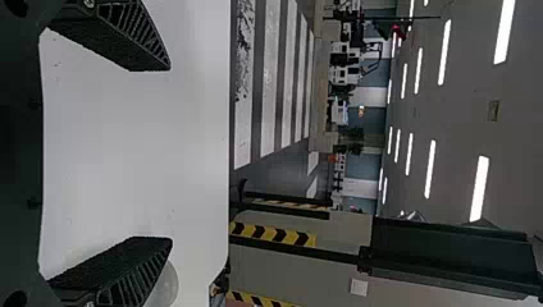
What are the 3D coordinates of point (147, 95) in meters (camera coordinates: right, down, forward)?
(-0.180, -0.080, 0.390)

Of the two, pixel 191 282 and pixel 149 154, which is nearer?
pixel 149 154

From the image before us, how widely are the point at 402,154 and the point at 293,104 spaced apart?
6001 mm

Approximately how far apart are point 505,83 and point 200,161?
3.95 meters

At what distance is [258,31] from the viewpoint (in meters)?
2.82

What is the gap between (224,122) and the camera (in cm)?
62.2

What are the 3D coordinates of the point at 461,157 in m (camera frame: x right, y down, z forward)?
(2.879, 0.088, 4.278)

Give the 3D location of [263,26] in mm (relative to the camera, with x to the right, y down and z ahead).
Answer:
(-136, -1355, 2974)

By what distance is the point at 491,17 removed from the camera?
146.47 inches

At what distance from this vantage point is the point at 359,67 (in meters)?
9.25

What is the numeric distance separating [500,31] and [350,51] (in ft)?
20.17

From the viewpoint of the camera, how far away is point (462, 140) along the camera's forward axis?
4298 mm

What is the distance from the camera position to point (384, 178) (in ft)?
37.91

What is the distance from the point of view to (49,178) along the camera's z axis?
0.887 feet

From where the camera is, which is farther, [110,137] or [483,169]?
[483,169]

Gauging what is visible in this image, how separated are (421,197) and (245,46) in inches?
220.51

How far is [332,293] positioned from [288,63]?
315.2 cm

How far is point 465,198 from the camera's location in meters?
4.01

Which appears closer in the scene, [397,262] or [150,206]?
[150,206]

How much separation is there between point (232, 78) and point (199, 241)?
6.530 feet

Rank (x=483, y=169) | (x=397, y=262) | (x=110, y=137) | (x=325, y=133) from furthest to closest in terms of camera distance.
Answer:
(x=325, y=133) > (x=483, y=169) > (x=397, y=262) > (x=110, y=137)

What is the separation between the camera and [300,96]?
5163 mm

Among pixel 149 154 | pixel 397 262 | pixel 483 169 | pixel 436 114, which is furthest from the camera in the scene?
pixel 436 114
